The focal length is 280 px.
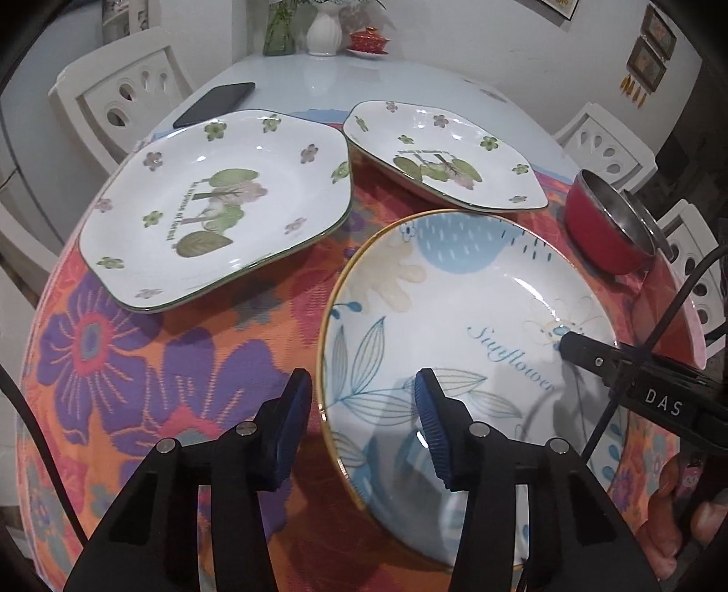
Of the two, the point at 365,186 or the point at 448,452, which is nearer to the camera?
the point at 448,452

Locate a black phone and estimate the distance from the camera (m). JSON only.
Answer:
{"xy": [214, 104], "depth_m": 0.273}

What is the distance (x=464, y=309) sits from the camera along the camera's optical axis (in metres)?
0.15

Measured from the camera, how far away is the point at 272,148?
19.3 cm

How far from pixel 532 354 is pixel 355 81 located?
1.677ft

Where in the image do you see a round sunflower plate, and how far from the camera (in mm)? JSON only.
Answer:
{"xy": [455, 319], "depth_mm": 149}

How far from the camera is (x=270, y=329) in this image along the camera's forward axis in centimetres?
13.5

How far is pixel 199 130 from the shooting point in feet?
0.58

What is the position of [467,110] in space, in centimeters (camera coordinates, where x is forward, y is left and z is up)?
(40.1, -19.7, 36.0)

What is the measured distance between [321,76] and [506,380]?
21.60 inches

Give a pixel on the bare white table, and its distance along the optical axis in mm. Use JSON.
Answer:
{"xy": [364, 87], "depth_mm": 374}

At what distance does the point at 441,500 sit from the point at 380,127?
0.30 m

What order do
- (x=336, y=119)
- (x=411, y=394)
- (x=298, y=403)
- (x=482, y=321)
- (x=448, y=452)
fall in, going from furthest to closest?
(x=336, y=119), (x=482, y=321), (x=411, y=394), (x=298, y=403), (x=448, y=452)

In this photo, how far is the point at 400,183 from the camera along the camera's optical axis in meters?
0.18

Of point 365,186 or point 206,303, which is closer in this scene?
point 206,303

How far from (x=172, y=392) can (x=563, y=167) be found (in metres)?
0.61

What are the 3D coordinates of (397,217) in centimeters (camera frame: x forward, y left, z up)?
(18.9, -2.5, 6.0)

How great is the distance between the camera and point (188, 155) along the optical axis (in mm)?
177

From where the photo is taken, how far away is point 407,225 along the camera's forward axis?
0.14 m

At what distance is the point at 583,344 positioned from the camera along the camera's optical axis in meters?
0.13
